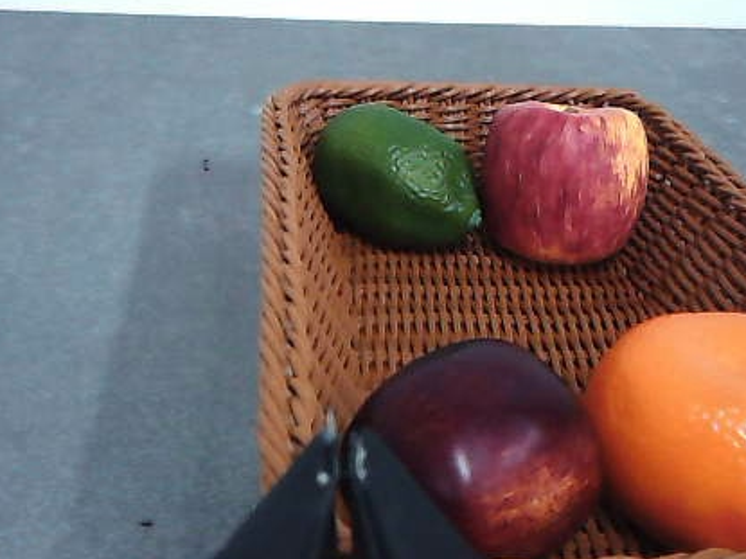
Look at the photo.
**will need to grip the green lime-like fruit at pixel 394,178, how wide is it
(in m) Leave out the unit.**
0.058

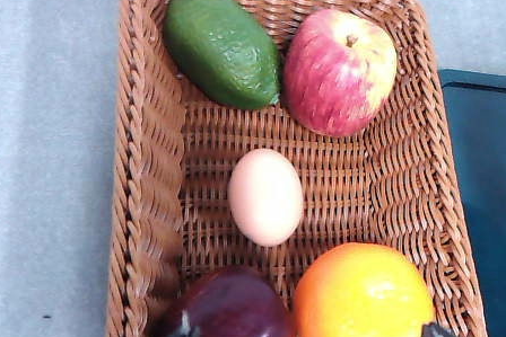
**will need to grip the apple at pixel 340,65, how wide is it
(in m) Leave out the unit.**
0.067

